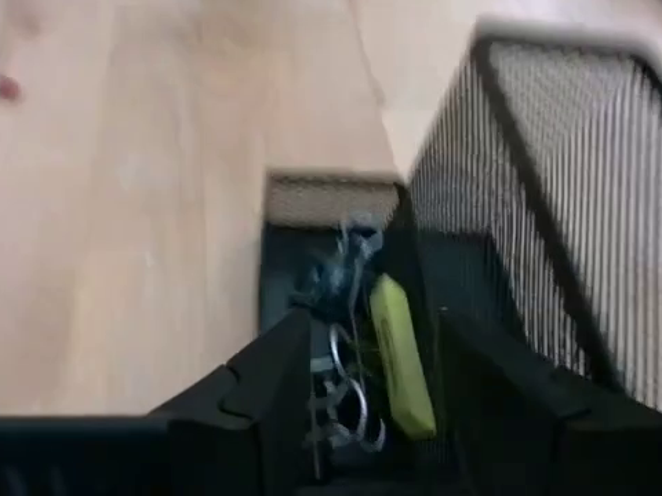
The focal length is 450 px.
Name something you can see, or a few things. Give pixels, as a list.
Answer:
- organizer (575, 262)

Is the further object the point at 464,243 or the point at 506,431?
the point at 464,243

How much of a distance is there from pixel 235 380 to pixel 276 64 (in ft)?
0.726

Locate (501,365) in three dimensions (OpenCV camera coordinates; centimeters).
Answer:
(2.7, 1.9, 7.2)

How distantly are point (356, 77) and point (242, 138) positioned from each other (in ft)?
0.275

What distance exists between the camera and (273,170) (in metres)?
0.210

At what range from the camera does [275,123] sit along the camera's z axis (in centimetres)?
22.6

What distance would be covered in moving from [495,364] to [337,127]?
0.181m

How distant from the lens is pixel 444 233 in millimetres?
134

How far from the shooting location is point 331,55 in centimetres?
26.4

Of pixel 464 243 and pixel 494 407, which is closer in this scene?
pixel 494 407

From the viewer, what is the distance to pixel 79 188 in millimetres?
185

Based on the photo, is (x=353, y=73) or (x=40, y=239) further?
(x=353, y=73)

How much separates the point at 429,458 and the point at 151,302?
0.110 meters

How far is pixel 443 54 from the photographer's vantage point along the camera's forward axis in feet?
0.940

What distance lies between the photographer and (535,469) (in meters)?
0.063

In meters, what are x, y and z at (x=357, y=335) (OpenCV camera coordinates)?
(0.009, 0.029, 0.151)

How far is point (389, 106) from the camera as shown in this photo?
0.250 m
